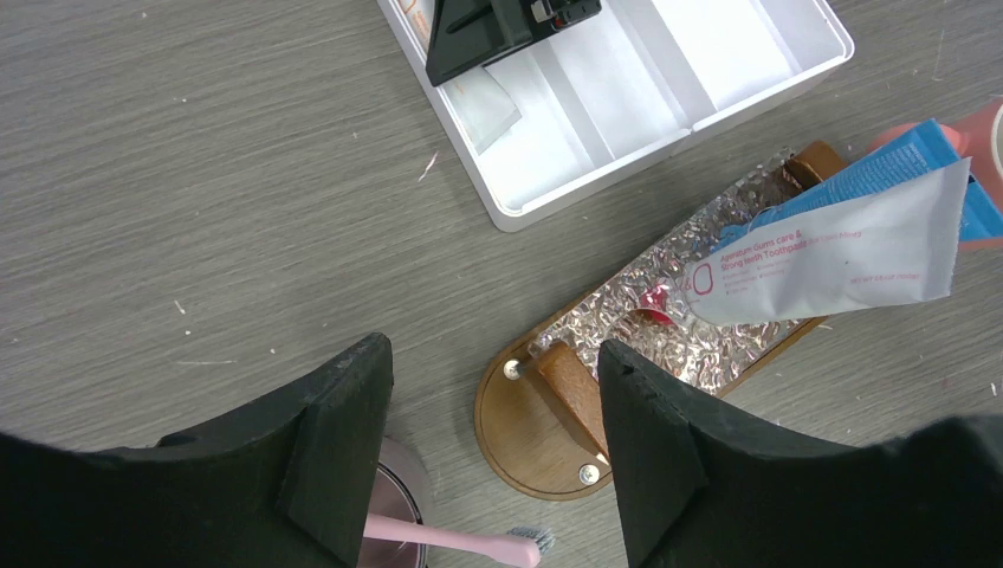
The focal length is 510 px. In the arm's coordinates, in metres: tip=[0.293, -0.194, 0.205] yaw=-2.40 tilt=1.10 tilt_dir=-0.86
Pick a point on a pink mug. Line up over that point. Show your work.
Pink mug: pixel (972, 135)
Spot straight below the gripper: (476, 378)
Gap right in the image ≈ 0.268 m
Gap up in the image ≈ 0.128 m
Image right, in the arm's axes = (cos(yaw), sin(yaw)) = (cos(-2.40), sin(-2.40)) = (-0.737, -0.675)
Image up, in the arm's axes = (-sin(yaw), cos(yaw)) = (0.675, -0.737)
Move = gap right × image right + gap up × image up = 0.268 × (-0.737, -0.675) + 0.128 × (0.675, -0.737) = (-0.111, -0.275) m
New position = tip + move = (0.293, -0.194) + (-0.111, -0.275) = (0.182, -0.469) m
Length of the move = √((-0.111)² + (-0.275)²) = 0.297 m
Lined up to begin with (within 0.02 m)? 0.297 ≥ 0.02, so no
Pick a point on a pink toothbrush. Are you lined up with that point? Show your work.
Pink toothbrush: pixel (528, 537)
Spot straight below the gripper: (476, 378)
Gap right in the image ≈ 0.016 m
Gap up in the image ≈ -0.065 m
Image right, in the arm's axes = (cos(yaw), sin(yaw)) = (cos(-2.40), sin(-2.40)) = (-0.737, -0.675)
Image up, in the arm's axes = (-sin(yaw), cos(yaw)) = (0.675, -0.737)
Move = gap right × image right + gap up × image up = 0.016 × (-0.737, -0.675) + (-0.065) × (0.675, -0.737) = (-0.056, 0.037) m
New position = tip + move = (0.293, -0.194) + (-0.056, 0.037) = (0.237, -0.157) m
Length of the move = √((-0.056)² + 0.037²) = 0.067 m
Lined up (within 0.02 m)? 0.067 ≥ 0.02, so no
